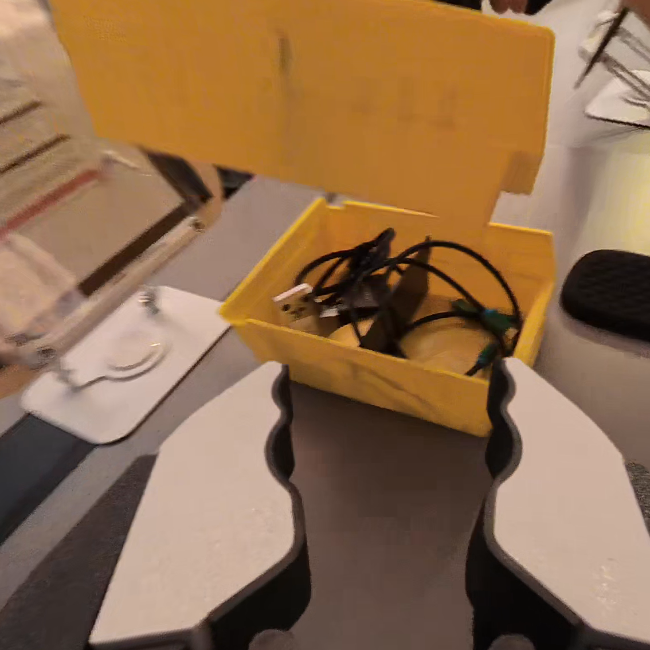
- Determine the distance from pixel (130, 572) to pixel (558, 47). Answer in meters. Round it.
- 1.42 m
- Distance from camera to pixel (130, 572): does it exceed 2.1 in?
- yes
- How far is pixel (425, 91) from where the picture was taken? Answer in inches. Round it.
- 10 in
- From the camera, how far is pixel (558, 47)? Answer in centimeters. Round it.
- 115 cm
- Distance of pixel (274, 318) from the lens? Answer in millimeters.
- 549 mm
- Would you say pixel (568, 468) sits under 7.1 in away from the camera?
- yes
